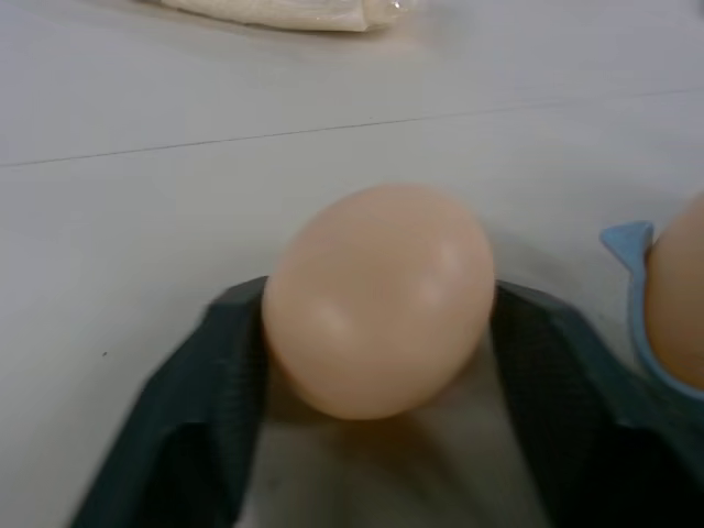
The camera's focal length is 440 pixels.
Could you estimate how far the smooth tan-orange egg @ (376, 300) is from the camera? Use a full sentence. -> The smooth tan-orange egg @ (376, 300) lies at roughly 7 cm from the camera.
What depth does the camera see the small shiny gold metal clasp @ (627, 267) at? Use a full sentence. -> There isn't a small shiny gold metal clasp in this view.
